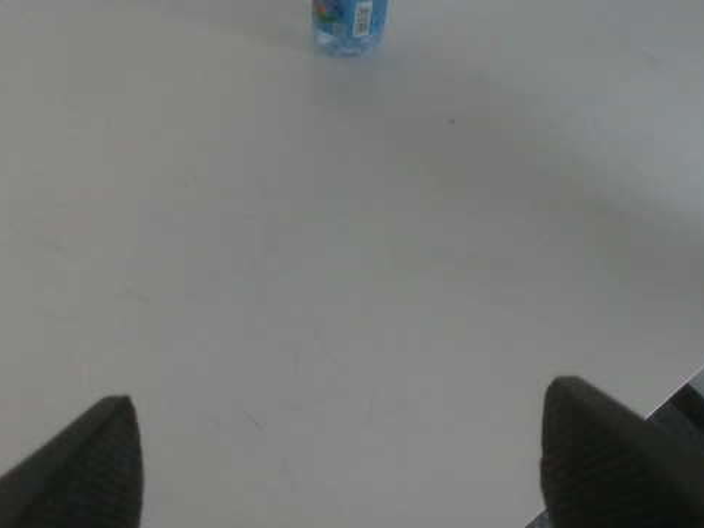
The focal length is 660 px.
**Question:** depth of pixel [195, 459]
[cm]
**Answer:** 37.1 cm

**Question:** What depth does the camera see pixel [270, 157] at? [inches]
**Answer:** 19.9 in

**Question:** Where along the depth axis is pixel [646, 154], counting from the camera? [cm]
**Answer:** 53.1 cm

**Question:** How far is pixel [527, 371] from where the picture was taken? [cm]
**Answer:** 41.6 cm

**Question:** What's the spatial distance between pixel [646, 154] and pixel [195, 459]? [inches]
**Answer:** 16.0 in

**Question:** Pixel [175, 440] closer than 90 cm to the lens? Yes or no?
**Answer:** yes

